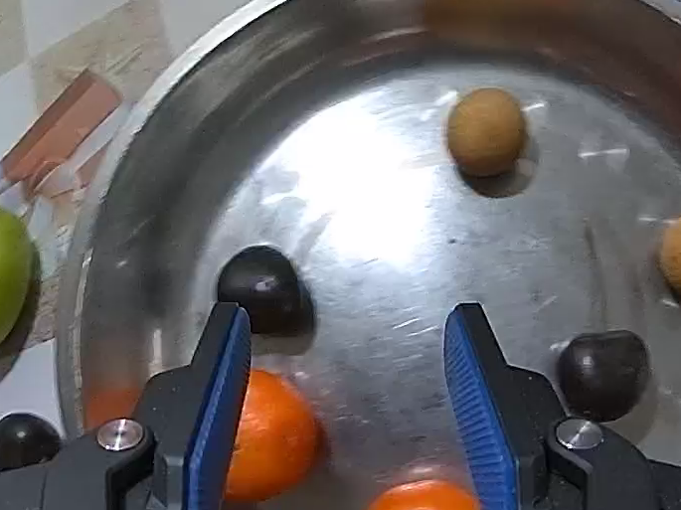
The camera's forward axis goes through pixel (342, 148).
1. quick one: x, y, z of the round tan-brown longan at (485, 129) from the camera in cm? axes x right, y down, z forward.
(4.2, -1.0, 17.5)
